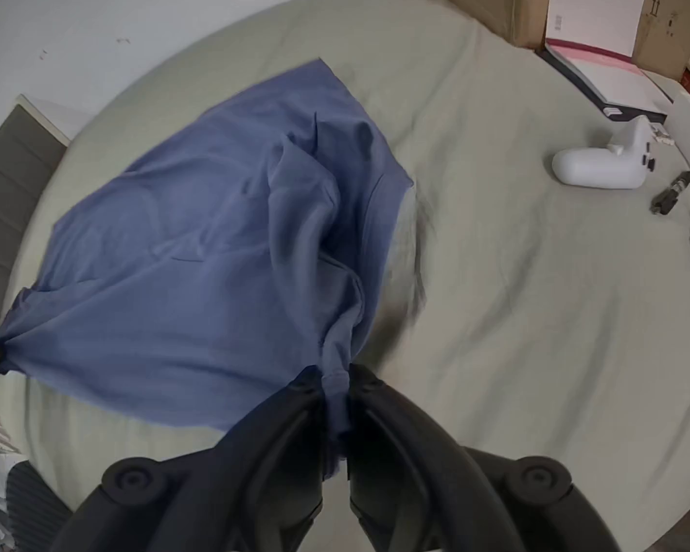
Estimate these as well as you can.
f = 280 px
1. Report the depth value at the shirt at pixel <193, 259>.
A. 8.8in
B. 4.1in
A
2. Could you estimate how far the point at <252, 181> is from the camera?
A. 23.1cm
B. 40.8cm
A
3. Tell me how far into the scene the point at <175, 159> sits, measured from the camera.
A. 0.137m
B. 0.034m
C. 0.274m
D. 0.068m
C
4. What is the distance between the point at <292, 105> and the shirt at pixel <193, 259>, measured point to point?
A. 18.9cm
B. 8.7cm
A
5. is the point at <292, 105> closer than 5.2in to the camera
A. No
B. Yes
A
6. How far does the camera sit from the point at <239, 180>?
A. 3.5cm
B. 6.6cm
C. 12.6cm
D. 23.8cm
D
